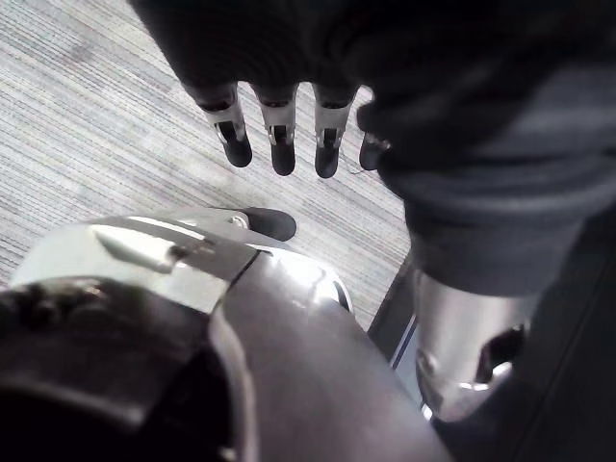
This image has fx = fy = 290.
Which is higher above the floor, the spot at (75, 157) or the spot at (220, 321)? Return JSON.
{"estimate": "spot at (220, 321)"}
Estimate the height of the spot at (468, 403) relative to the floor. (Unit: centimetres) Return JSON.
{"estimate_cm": 48.3}
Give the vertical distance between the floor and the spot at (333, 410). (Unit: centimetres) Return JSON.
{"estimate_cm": 48.5}
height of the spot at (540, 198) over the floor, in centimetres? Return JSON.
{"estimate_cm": 51.5}
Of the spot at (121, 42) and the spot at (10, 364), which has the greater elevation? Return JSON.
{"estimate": "spot at (10, 364)"}
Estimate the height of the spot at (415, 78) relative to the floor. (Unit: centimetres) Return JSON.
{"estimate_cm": 51.2}
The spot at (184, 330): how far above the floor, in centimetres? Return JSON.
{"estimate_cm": 47.4}
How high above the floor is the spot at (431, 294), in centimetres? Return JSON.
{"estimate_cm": 49.1}
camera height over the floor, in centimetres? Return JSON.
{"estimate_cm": 56.4}
